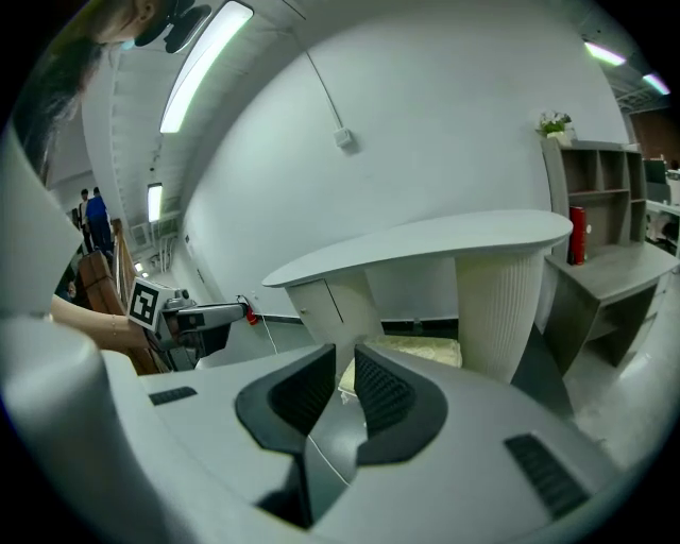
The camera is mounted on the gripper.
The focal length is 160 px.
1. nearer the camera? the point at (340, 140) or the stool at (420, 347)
Checking the point at (340, 140) against the stool at (420, 347), the one with less depth is the stool at (420, 347).
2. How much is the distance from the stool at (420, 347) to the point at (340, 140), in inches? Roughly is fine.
Between the stool at (420, 347) and the point at (340, 140), the distance is 43 in.
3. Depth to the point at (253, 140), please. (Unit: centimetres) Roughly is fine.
The z-distance from the camera to the point at (253, 140) is 105 cm.
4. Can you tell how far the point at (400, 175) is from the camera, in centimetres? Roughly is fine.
In this image, the depth of the point at (400, 175) is roughly 77 cm.
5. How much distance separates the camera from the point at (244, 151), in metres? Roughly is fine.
The point at (244, 151) sits 1.13 m from the camera.
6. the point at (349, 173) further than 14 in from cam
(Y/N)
Y
